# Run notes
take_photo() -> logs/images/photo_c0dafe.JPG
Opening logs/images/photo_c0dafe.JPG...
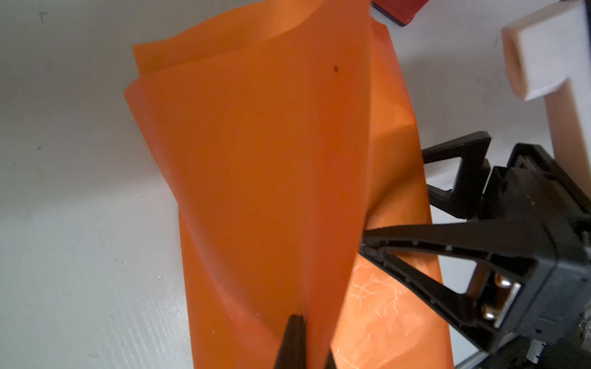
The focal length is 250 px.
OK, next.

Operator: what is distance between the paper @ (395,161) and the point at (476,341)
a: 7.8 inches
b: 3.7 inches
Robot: b
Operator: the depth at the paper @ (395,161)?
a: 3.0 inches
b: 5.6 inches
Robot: b
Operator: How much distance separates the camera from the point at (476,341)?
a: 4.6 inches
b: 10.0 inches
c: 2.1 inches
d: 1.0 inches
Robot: a
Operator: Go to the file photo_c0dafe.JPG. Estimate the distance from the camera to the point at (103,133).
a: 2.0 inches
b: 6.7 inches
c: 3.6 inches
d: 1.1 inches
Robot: b
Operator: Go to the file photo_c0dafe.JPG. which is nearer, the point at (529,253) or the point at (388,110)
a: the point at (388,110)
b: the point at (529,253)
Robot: b
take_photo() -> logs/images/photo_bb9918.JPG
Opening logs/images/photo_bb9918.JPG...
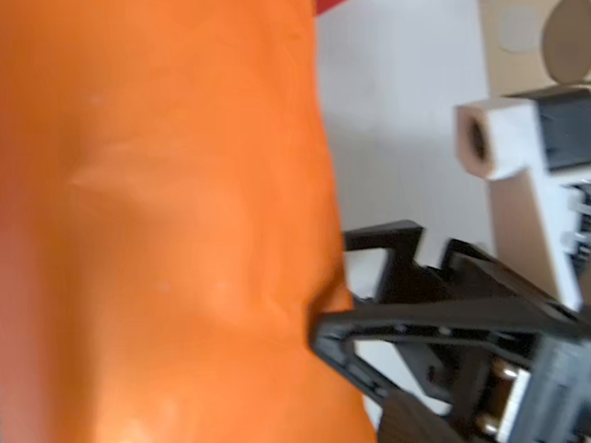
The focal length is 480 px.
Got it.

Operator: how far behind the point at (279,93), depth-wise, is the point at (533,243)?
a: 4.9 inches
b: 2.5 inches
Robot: b
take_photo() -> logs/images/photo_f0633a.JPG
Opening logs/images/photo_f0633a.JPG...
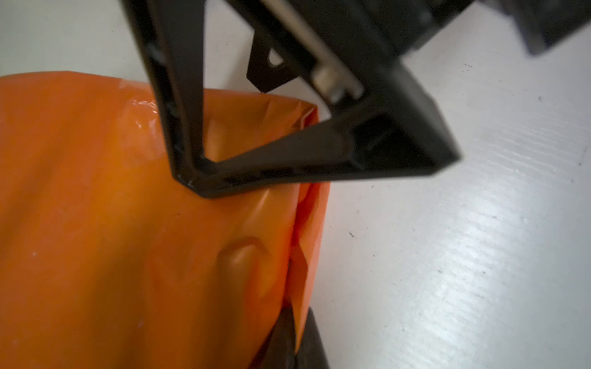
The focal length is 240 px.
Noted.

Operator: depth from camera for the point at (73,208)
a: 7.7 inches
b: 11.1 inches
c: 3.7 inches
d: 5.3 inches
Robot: c
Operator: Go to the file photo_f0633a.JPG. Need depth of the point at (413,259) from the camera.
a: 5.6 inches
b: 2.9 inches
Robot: a
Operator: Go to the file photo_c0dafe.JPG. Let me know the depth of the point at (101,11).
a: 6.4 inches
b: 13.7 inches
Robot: a
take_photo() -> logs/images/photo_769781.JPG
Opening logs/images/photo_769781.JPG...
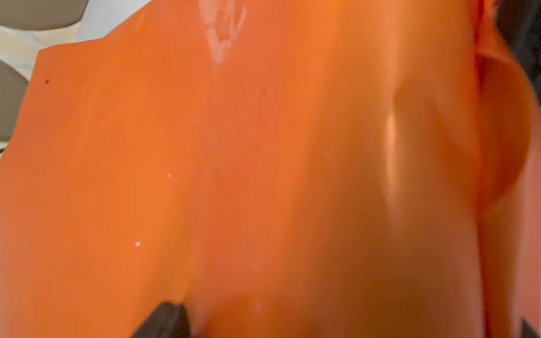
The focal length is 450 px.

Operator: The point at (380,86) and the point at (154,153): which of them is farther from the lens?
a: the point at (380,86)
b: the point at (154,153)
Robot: b
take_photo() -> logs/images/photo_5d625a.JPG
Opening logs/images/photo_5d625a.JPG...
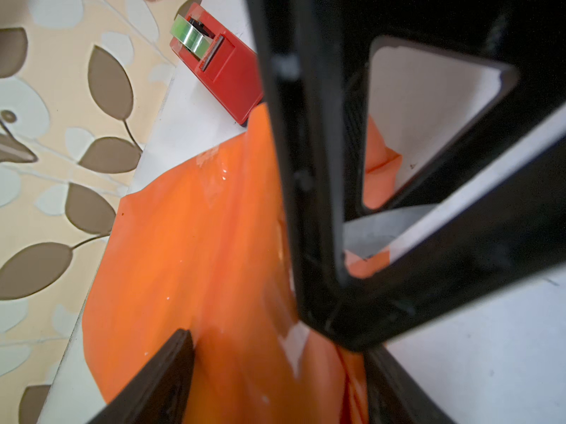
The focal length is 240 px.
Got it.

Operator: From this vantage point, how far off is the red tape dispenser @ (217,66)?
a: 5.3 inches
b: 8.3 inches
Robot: b
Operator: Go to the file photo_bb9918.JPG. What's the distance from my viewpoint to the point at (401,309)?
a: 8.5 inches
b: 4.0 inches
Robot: a
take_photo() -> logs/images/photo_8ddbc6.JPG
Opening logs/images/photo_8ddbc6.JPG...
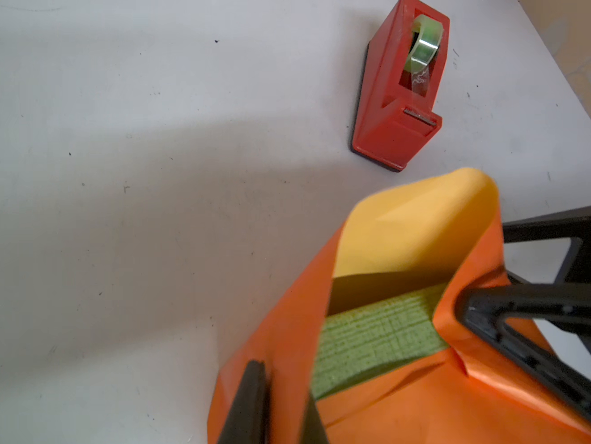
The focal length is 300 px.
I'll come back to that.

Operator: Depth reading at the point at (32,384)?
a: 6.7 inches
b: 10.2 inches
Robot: a
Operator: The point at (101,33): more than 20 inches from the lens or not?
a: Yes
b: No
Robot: b
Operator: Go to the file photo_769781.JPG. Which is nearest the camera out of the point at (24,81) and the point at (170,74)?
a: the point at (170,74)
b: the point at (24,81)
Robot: a
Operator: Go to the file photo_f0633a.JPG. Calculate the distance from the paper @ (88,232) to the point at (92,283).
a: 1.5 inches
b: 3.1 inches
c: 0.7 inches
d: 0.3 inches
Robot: c
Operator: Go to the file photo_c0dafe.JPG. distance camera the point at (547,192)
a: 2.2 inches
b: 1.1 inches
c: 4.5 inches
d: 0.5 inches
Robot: c
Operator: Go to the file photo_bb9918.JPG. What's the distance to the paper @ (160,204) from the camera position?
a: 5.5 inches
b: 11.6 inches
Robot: a
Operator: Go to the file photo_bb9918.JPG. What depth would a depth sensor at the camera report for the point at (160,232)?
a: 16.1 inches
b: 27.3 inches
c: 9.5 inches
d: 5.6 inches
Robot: d
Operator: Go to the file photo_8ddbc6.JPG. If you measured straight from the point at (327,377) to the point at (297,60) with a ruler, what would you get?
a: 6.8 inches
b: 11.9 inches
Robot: b
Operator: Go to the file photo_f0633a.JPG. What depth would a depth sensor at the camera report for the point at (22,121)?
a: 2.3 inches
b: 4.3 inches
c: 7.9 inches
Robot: b
